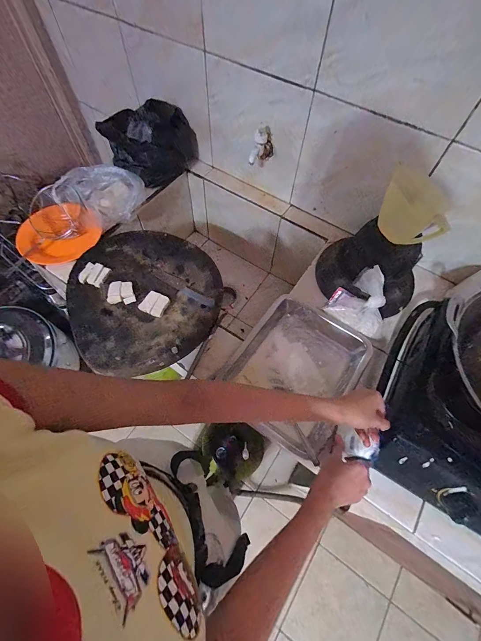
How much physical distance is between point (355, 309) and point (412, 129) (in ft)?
1.23

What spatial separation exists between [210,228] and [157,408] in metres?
0.88

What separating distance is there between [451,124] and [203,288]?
0.57 m

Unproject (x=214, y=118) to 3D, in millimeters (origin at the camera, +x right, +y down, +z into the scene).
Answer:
(-74, -581, 816)

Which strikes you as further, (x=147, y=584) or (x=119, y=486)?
(x=119, y=486)

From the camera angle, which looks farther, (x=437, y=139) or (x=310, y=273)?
(x=310, y=273)

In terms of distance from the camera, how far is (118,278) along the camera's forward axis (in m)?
0.67

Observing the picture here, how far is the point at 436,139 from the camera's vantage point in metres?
0.55

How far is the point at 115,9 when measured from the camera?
2.823 ft

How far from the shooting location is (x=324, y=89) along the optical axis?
0.60m

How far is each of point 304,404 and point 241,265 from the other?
0.80 m

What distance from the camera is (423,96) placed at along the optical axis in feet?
1.72

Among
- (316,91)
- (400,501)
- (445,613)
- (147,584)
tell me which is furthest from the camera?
(445,613)

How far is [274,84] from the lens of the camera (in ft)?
2.06

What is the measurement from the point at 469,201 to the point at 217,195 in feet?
2.31

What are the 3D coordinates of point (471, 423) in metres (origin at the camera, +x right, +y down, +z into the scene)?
(0.383, 0.171, 0.471)

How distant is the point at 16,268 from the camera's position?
107.3cm

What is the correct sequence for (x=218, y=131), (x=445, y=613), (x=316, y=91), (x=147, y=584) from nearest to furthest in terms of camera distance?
1. (x=147, y=584)
2. (x=316, y=91)
3. (x=218, y=131)
4. (x=445, y=613)

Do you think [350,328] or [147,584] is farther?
[350,328]

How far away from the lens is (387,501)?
21.40 inches

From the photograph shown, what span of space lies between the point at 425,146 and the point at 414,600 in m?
1.45

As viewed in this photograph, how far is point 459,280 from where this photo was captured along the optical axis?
2.364 ft

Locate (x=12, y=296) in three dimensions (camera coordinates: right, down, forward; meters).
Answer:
(-1.032, -0.111, 1.286)
